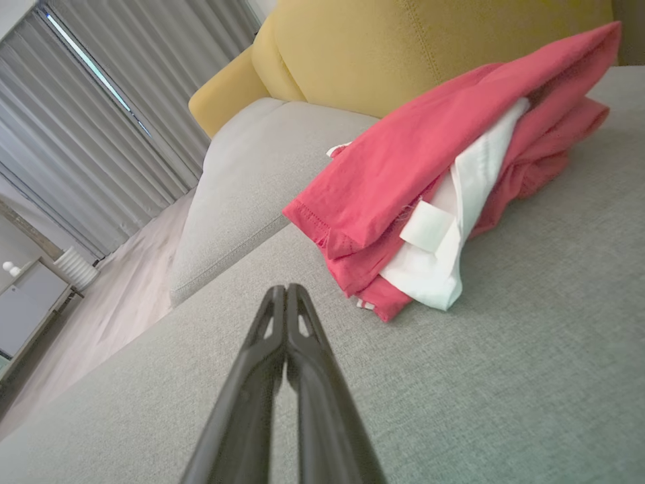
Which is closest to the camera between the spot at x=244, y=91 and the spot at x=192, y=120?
The spot at x=244, y=91
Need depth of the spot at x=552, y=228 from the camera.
Roughly 20.4 cm
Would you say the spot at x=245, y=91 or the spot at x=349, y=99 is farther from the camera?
The spot at x=245, y=91
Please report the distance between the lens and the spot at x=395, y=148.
Roughly 24.8 cm
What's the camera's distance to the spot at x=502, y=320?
Roughly 17.4 cm
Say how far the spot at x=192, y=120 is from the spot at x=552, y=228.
Roughly 362.9 cm
